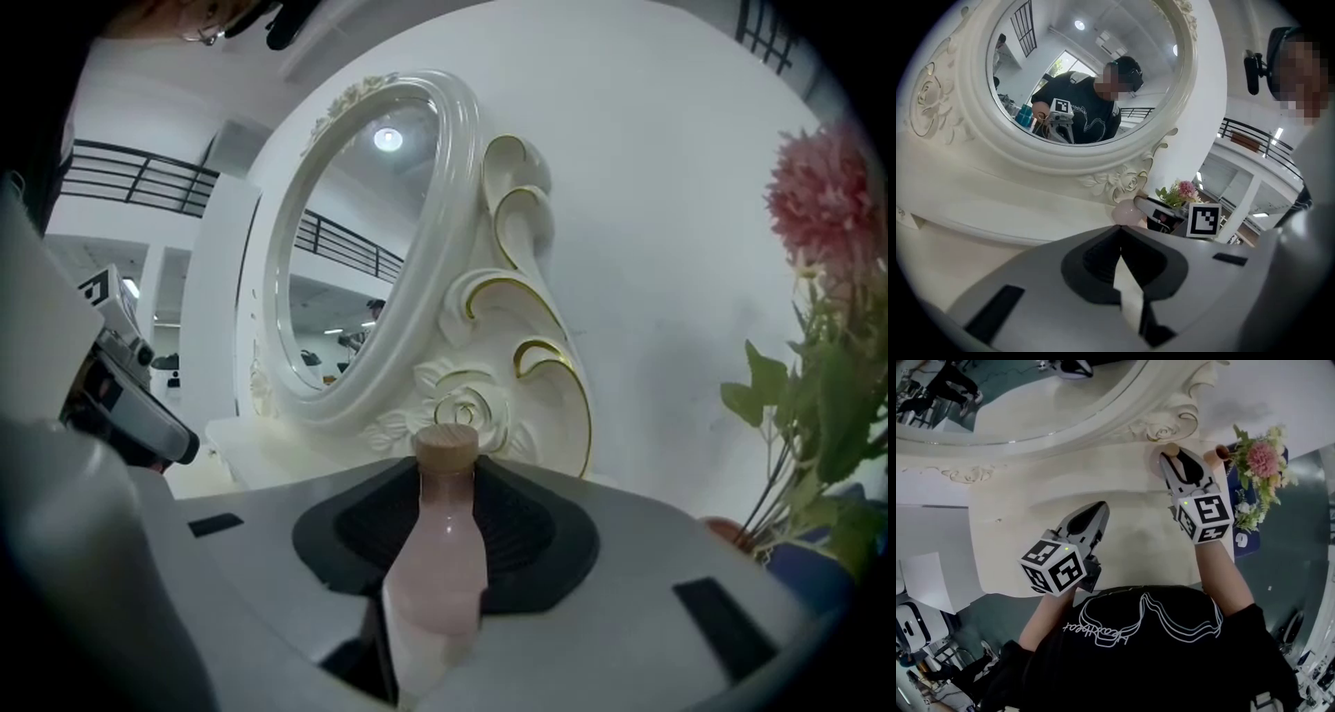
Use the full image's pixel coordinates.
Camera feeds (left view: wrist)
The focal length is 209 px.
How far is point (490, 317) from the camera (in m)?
0.146
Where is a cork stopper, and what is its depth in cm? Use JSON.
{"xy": [447, 446], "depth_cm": 9.4}
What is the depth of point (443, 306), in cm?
16.0
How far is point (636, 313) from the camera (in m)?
0.119
